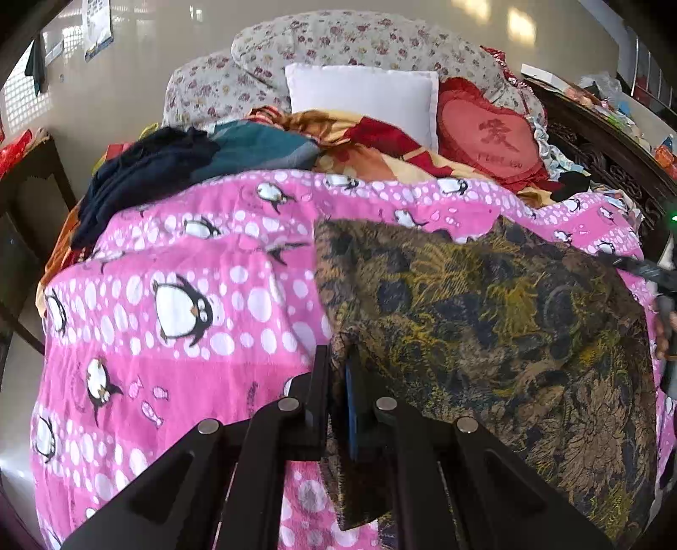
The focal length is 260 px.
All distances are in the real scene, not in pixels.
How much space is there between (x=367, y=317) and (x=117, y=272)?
8.38 inches

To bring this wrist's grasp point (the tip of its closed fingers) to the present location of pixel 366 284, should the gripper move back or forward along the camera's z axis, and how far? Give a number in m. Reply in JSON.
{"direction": "forward", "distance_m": 0.044}

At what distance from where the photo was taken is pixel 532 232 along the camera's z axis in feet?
0.952

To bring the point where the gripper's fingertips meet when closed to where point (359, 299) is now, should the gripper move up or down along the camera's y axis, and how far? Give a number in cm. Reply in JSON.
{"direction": "up", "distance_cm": 2.5}

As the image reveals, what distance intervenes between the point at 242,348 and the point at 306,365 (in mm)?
46

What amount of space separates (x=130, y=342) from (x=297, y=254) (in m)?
0.157

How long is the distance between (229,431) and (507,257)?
0.249 meters

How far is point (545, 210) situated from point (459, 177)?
25.7 cm

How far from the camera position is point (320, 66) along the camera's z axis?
0.508 metres

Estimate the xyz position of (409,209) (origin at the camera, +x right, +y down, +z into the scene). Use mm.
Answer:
(105, -109, 359)

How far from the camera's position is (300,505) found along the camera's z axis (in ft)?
0.386

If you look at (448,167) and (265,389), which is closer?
(265,389)

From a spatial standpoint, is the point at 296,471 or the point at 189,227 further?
the point at 189,227

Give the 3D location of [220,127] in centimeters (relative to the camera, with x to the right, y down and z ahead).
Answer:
(-27.0, -36.2, 47.9)

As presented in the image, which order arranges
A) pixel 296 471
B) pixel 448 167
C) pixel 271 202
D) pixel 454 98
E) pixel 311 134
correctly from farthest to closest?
pixel 454 98 > pixel 311 134 > pixel 448 167 > pixel 271 202 > pixel 296 471

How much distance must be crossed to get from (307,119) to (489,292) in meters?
0.511

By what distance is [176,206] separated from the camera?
0.278 meters

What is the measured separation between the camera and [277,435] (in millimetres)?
63

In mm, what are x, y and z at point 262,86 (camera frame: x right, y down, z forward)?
(-200, -532, 533)

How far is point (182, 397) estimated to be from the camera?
0.149 meters

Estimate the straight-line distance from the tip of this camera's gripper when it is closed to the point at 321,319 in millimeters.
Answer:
44

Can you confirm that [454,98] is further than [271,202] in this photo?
Yes

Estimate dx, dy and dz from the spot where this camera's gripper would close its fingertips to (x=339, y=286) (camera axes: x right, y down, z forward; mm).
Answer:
(2, -33, 35)

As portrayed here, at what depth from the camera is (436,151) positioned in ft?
1.922

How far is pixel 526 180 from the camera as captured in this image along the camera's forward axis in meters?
0.535

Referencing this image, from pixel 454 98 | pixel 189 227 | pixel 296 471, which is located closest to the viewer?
pixel 296 471

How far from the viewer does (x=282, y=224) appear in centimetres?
27.2
